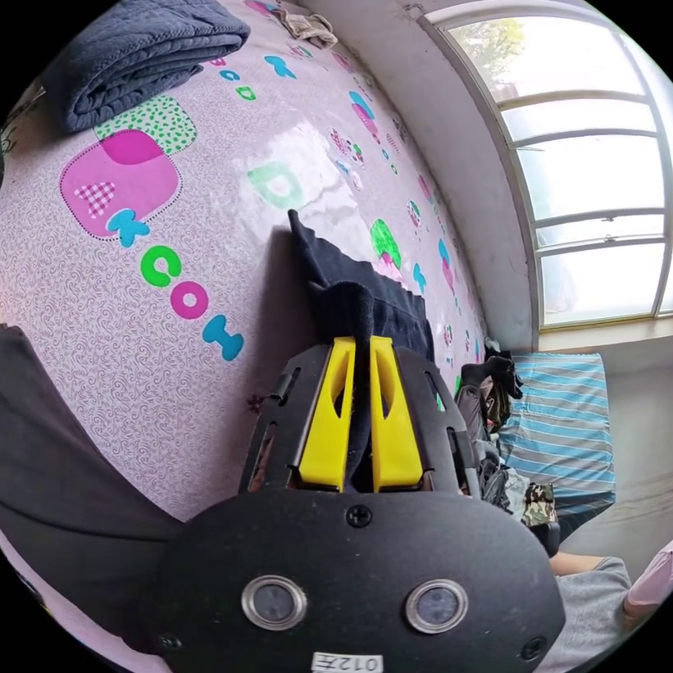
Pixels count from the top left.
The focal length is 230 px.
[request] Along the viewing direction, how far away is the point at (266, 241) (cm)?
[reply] I'd estimate 27.2 centimetres.
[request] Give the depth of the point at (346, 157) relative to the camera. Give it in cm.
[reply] The point at (346, 157) sits about 42.9 centimetres away.
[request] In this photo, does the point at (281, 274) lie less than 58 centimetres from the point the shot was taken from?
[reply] Yes
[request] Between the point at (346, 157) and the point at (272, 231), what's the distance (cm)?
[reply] approx 32.2 centimetres
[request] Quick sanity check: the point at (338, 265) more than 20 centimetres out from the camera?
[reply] Yes
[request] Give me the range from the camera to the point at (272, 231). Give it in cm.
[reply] It's roughly 27.9 centimetres from the lens.
